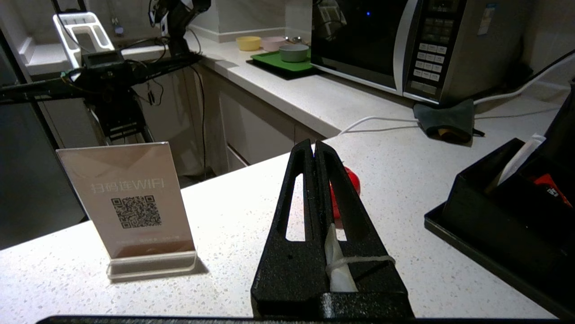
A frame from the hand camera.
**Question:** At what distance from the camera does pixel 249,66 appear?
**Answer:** Along the camera's viewing axis, pixel 249,66 is 106.0 centimeters out.

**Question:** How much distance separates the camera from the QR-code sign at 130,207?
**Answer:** From where the picture was taken, the QR-code sign at 130,207 is about 30.6 centimeters away.

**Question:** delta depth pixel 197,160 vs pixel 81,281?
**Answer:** The depth of pixel 197,160 exceeds that of pixel 81,281 by 142.1 centimeters.

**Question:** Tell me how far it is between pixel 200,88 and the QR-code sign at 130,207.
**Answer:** The distance of pixel 200,88 from the QR-code sign at 130,207 is about 119.3 centimeters.

